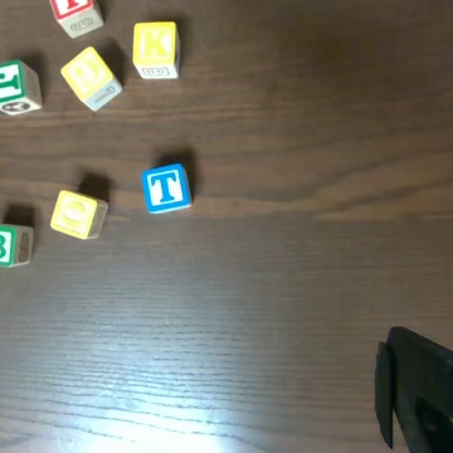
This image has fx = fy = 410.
Find the depth of the yellow-faced cube @ 79,214. In cm, please. Answer: approximately 29.9cm
In this image, is the yellow-faced cube @ 79,214 narrower than 5cm? Answer: yep
